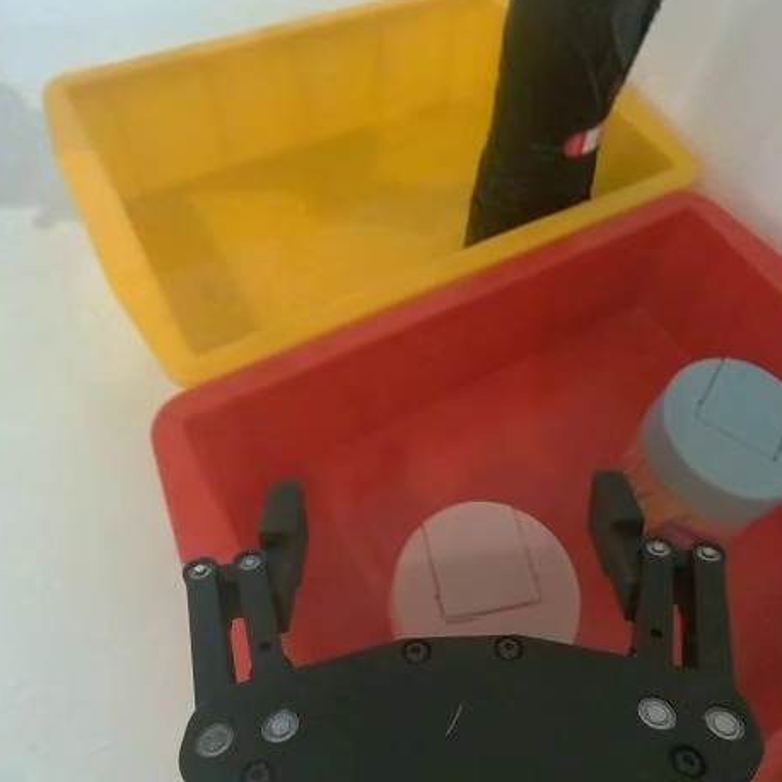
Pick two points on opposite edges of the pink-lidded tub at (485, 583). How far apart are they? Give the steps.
Physical size ≈ 4.7 cm
Opposite edges: (397, 567), (575, 573)
Size in pixels = √((575 − 397)² + (573 − 567)²) = 178 px
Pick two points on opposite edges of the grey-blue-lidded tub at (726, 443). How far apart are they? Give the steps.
Physical size ≈ 5.0 cm
Opposite edges: (672, 377), (759, 517)
Size in pixels = √((759 − 672)² + (517 − 377)²) = 165 px
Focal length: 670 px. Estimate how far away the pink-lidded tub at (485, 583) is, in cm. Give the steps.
Depth = focal length × physical size / size in pixels = 670 × 4.7 / 178 = 17.7 cm
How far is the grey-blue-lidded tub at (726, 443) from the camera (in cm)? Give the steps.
Depth = focal length × physical size / size in pixels = 670 × 5.0 / 165 = 20.3 cm
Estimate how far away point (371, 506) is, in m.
0.268
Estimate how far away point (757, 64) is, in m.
0.270
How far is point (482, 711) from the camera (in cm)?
10.3
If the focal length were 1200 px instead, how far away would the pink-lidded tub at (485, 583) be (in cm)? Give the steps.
Depth = focal length × physical size / size in pixels = 1200 × 4.7 / 178 = 31.7 cm
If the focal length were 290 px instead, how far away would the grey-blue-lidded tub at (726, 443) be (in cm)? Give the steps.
Depth = focal length × physical size / size in pixels = 290 × 5.0 / 165 = 8.8 cm
